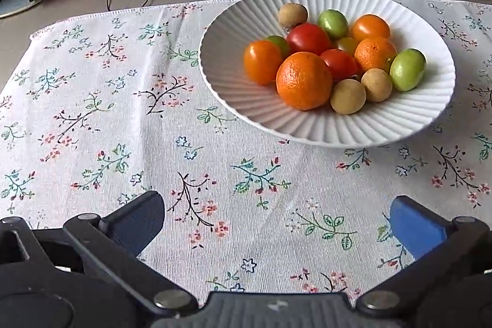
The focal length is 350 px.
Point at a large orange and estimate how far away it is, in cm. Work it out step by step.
Pixel: (303, 81)
Opposite edges: (292, 54), (315, 108)
Size in pixels = sqrt((315 - 292)^2 + (108 - 54)^2) = 59 px
True size: about 4.0 cm
Depth = focal length * true size / size in pixels = 350 * 4.0 / 59 = 23.7 cm
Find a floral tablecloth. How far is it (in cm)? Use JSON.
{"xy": [98, 123], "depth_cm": 27.0}
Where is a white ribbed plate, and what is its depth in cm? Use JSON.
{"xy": [336, 125], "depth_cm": 23.7}
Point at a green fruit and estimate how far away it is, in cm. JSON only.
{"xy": [408, 69], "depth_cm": 25.0}
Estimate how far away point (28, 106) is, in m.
0.282
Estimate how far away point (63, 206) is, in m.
0.215
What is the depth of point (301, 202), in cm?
22.8
